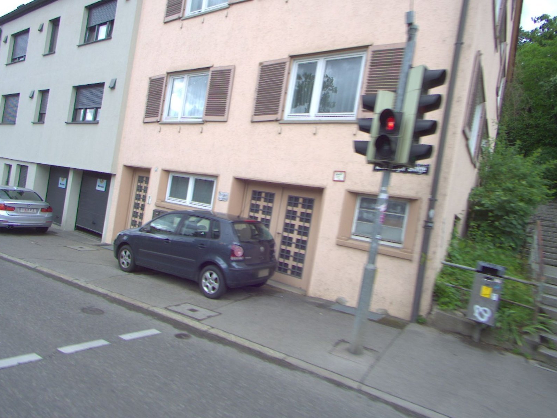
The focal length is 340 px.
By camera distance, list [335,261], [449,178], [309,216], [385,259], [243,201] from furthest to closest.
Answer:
1. [243,201]
2. [309,216]
3. [335,261]
4. [385,259]
5. [449,178]

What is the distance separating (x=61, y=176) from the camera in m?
13.9

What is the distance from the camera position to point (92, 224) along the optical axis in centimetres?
1232

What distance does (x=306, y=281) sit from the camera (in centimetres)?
740

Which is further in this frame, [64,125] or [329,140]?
[64,125]

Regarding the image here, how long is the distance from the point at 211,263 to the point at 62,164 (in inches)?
386

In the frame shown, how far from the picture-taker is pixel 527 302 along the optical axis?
17.1 feet

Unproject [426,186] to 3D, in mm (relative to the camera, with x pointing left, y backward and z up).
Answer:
(-2543, -6020, 364)

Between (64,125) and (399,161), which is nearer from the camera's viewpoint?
(399,161)

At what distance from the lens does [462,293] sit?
20.0 feet

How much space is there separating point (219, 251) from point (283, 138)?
9.81ft

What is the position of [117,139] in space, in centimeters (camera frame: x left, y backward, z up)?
(520, -1095, 215)

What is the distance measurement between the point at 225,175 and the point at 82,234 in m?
6.98

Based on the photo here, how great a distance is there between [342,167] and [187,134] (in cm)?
463

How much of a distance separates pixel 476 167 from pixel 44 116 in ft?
51.6

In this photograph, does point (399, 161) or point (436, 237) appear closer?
point (399, 161)

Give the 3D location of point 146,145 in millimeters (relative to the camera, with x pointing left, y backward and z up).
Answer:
(4005, -10304, 1855)

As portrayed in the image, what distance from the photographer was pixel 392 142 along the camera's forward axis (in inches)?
161

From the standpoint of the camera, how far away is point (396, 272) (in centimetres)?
614

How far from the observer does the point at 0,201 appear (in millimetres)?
9939

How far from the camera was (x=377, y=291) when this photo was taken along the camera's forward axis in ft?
20.5

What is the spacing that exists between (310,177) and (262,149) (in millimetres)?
1448

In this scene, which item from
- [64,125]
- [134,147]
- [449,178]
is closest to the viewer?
[449,178]
